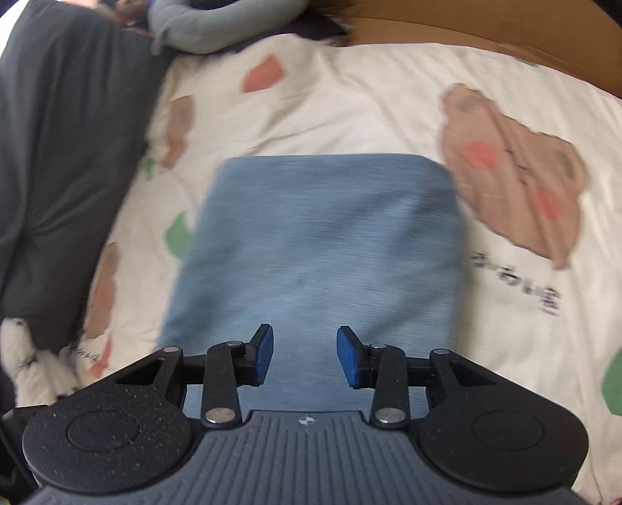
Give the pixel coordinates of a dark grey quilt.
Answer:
(58,155)

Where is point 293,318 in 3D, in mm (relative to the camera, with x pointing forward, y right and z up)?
(239, -14, -45)

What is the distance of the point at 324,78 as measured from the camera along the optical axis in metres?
0.367

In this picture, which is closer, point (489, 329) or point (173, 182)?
point (489, 329)

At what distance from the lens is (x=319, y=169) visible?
0.238m

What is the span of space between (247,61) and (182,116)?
0.153 meters

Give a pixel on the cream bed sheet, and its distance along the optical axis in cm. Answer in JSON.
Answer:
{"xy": [369, 101], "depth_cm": 33.0}

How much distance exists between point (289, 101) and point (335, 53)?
0.129 meters

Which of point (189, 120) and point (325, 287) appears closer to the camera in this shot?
point (325, 287)

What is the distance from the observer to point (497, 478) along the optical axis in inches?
1.33

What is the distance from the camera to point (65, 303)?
43.7 centimetres

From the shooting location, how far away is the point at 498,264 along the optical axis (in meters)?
0.229

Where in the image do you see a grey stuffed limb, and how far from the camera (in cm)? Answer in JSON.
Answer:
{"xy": [218, 27], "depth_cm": 34.6}

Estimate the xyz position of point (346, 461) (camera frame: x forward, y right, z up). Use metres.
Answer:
(0.044, 0.007, -0.036)

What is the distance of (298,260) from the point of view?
24.5cm

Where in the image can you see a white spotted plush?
(27, 361)

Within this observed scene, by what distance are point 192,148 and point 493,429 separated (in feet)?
1.661

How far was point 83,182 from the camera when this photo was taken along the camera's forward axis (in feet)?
1.340

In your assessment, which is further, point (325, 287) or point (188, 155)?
point (188, 155)

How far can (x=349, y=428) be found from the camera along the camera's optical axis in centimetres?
5.3

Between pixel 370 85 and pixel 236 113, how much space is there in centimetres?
20.2
